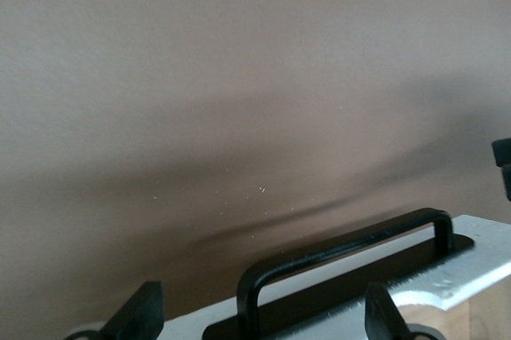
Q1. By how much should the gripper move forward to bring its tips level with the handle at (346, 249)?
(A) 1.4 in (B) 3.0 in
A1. (B)

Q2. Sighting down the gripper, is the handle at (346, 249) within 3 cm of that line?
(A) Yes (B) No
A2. (B)

